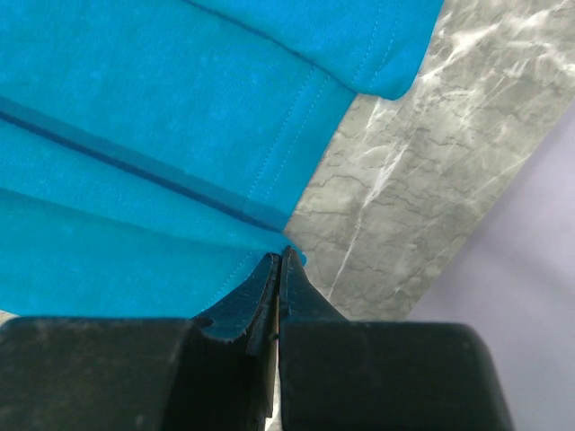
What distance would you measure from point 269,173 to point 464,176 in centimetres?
9.0

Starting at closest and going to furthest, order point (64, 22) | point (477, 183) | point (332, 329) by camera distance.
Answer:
point (332, 329) < point (64, 22) < point (477, 183)

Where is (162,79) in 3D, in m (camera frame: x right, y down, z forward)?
(-0.049, -0.049, 0.129)

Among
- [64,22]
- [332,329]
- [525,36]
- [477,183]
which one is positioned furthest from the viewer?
[477,183]

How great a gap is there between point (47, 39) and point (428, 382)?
153 mm

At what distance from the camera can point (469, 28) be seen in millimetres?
137

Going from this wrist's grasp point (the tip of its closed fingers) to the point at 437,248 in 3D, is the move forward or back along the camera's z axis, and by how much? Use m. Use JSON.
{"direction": "forward", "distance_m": 0.026}

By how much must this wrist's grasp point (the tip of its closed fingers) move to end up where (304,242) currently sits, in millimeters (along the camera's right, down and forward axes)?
(10, -5, 12)

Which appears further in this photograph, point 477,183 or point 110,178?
point 477,183

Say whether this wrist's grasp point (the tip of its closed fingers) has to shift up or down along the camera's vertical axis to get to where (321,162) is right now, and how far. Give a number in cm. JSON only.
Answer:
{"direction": "up", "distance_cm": 4.0}

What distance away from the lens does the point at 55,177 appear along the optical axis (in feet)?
0.43

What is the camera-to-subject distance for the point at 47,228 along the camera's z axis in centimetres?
14.2

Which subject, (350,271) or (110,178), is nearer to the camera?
(110,178)

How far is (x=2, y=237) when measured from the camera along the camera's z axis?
0.14m

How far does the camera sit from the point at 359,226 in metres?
0.16

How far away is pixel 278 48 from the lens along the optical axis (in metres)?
0.13

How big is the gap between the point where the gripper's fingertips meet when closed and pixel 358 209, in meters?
0.04

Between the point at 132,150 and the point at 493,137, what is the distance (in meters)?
0.15

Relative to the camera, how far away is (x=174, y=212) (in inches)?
5.46

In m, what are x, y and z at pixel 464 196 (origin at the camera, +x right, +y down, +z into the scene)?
(0.081, -0.008, 0.166)

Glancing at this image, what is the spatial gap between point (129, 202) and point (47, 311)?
67 mm

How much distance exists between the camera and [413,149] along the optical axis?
15.3 cm

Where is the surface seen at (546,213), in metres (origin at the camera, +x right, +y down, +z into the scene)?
(0.125, 0.000, 0.174)

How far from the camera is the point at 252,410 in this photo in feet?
0.22

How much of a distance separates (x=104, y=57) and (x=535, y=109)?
17.8 centimetres

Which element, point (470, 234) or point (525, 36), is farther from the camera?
point (470, 234)

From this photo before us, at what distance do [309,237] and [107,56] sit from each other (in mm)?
106
